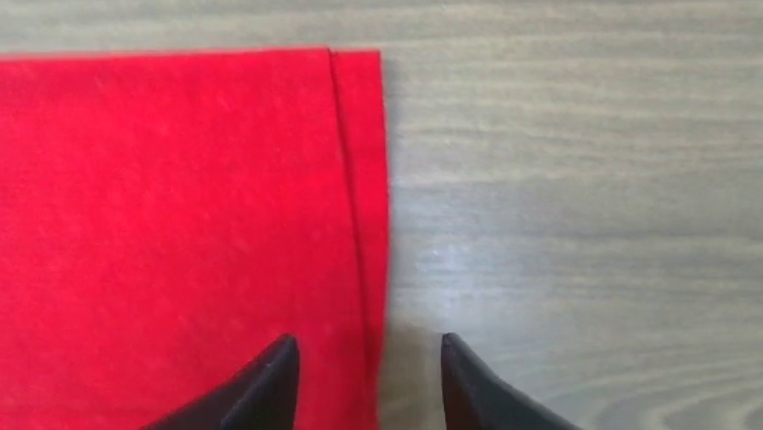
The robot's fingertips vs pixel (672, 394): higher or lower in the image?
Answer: higher
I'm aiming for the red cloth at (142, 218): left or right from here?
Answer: left
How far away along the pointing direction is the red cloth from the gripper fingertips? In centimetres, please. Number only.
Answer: 4.6
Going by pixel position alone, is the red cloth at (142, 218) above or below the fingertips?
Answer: above
